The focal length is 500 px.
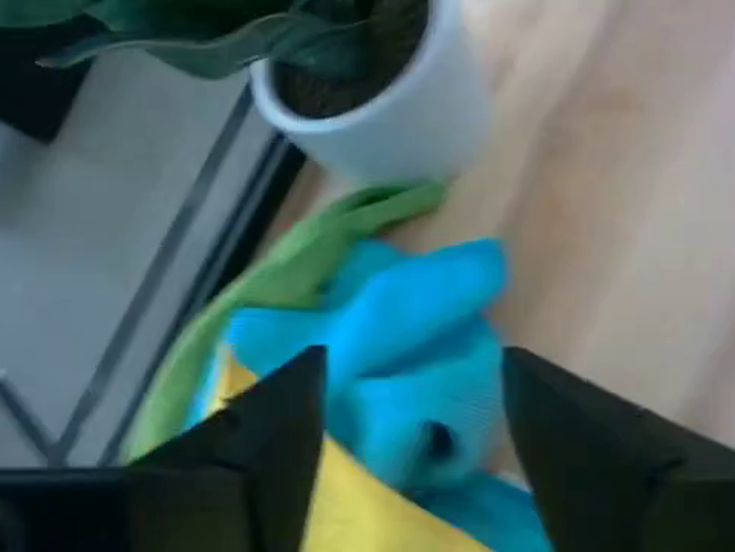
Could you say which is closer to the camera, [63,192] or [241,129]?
[241,129]

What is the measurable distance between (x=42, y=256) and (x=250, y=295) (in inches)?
83.73

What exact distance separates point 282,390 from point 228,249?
216 millimetres

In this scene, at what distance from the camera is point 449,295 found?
0.706 ft

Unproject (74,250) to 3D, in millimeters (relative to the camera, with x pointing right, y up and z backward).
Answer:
(-1118, 97, -1884)

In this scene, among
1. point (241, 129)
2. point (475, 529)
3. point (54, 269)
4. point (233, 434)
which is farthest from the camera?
point (54, 269)

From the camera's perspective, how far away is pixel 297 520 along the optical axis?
0.077 metres

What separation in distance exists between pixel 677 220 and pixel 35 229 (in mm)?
2371

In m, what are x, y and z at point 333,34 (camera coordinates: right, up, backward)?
(-0.012, 0.086, -0.177)

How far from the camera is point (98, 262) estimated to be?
1801mm

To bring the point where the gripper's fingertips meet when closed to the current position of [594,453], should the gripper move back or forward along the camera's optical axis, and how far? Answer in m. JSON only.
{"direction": "back", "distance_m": 0.043}

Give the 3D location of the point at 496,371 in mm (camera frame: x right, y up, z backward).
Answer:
(54, -40, -206)

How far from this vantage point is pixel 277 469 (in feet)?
0.212

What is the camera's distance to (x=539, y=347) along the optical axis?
8.49 inches

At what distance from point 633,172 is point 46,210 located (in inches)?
91.63

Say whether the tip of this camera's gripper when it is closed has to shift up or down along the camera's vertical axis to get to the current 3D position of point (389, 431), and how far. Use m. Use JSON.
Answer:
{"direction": "down", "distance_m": 0.038}

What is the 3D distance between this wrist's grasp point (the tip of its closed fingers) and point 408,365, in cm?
10.4

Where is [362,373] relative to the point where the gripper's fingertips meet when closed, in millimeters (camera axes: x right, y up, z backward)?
(-13, -20, -97)

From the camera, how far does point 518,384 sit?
91 mm

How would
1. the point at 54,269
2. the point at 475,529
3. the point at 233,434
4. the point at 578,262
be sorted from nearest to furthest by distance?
the point at 233,434
the point at 475,529
the point at 578,262
the point at 54,269

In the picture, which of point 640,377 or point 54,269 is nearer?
point 640,377

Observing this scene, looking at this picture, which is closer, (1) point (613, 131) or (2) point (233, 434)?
(2) point (233, 434)

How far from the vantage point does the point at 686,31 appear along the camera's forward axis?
0.730ft

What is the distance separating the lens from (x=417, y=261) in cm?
22.5

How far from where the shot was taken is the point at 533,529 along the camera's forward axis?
18.2cm

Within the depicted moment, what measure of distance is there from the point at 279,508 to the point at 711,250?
20.2cm

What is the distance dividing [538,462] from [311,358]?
0.046m
